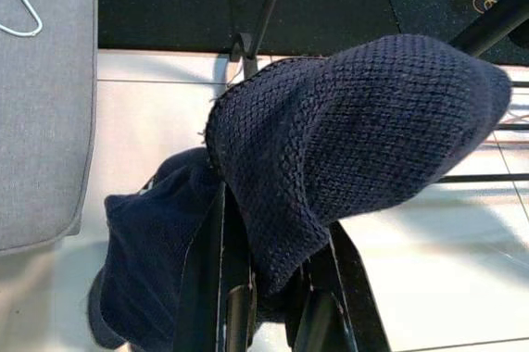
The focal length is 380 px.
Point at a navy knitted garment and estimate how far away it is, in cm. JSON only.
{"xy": [318, 141], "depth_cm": 6.3}
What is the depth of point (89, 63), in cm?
43.1
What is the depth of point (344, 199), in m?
0.064
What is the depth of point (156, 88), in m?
0.835
